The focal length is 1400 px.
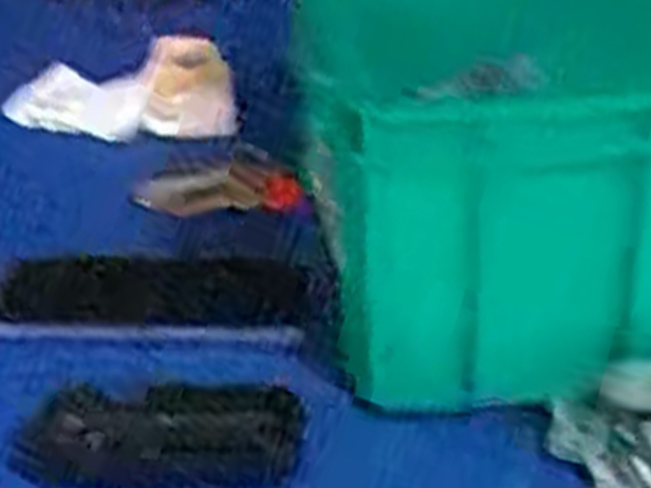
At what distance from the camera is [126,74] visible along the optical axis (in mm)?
1017

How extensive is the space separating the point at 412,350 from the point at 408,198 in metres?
0.092

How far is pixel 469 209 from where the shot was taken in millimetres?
588

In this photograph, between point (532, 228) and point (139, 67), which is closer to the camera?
point (532, 228)

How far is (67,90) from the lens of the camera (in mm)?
964

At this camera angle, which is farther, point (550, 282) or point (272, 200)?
point (272, 200)

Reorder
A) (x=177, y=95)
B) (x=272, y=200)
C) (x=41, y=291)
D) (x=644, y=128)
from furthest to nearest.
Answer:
(x=177, y=95), (x=272, y=200), (x=41, y=291), (x=644, y=128)

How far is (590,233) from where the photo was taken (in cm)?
59.1

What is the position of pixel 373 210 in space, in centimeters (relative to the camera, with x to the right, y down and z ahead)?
(2.1, -1.5, 61.6)

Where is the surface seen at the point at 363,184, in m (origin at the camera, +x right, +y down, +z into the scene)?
(0.016, -0.026, 0.604)

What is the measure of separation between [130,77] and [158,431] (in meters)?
0.435

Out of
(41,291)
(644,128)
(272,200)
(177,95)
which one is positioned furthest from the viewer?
(177,95)

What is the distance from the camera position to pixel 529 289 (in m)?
0.620

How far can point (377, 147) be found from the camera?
0.587 metres

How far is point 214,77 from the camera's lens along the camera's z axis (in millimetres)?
954

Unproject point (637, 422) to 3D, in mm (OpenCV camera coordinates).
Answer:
(123, 71, 570)

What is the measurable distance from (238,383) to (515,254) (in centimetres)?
13.6

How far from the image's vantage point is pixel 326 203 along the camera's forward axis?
764 millimetres

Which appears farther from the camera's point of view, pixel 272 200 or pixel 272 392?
pixel 272 200

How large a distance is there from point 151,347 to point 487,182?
18.4cm

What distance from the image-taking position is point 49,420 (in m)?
0.633

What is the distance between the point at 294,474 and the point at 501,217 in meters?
0.142

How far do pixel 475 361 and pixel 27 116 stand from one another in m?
0.451
